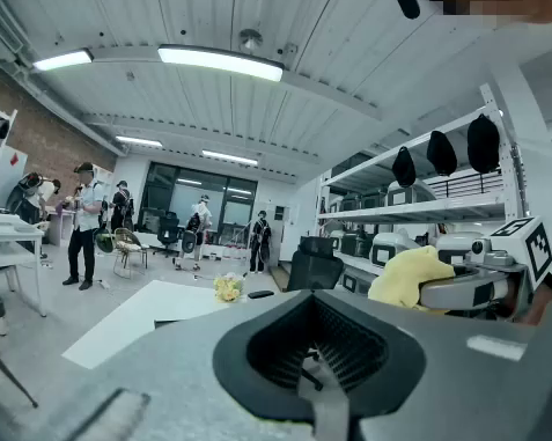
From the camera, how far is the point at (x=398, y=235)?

The point at (x=398, y=235) is at a depth of 98.8 cm.

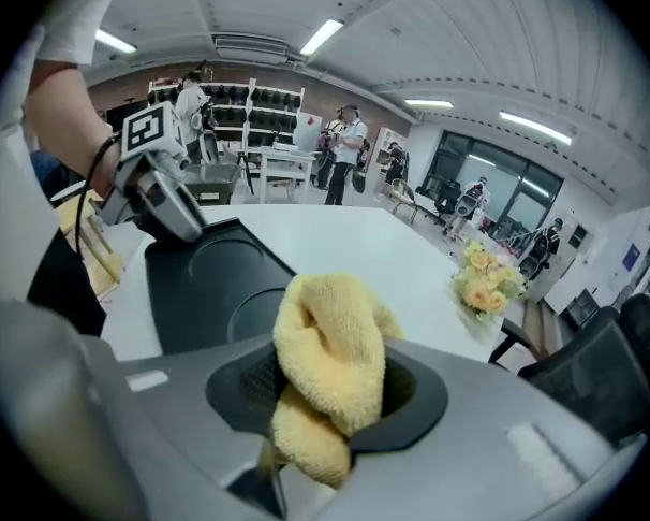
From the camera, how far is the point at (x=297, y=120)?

The point at (x=297, y=120) is at a depth of 269.8 cm.

